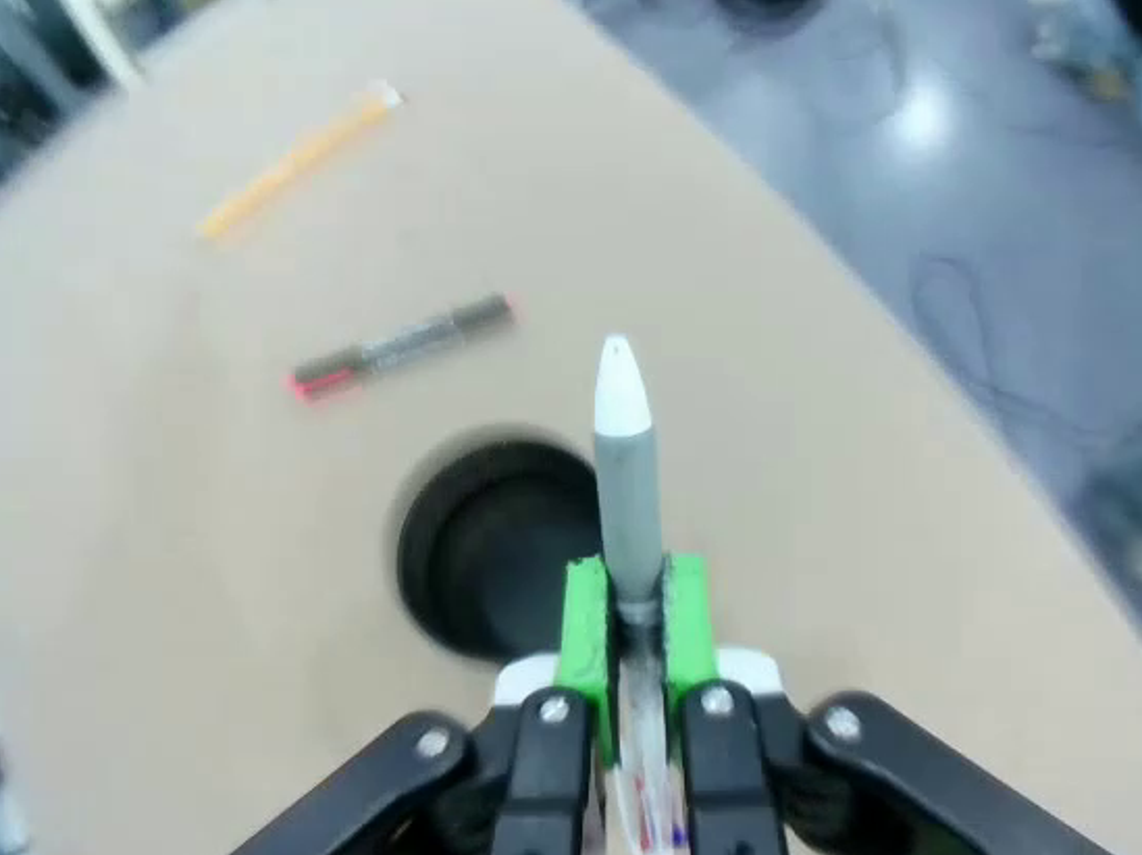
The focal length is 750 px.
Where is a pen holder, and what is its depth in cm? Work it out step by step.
Pixel: (487, 543)
Edges: (448, 648), (545, 441)
Size in the image = √((545 - 448)² + (648 - 441)²) = 229 px
Real size ≈ 8.1 cm
Depth = focal length × real size / size in the image = 750 × 8.1 / 229 = 26.5 cm
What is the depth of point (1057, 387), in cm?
130.1
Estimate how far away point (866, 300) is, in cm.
38.7
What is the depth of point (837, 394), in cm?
36.8
